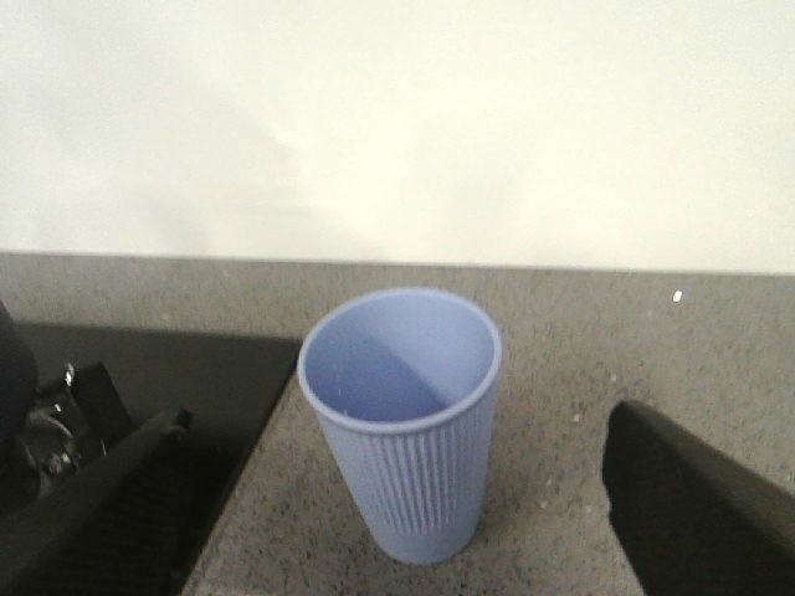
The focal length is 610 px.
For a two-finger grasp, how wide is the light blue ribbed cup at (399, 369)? 72 millimeters.
